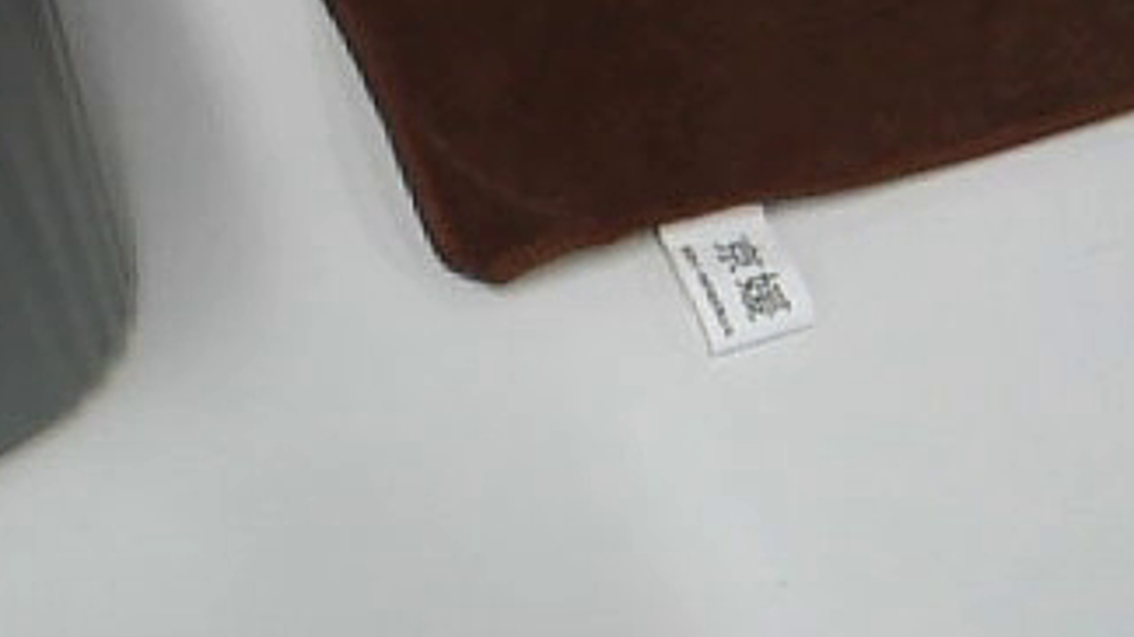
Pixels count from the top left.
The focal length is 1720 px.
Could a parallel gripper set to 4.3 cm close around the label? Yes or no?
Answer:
Yes
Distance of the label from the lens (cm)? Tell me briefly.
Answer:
39.6 cm.
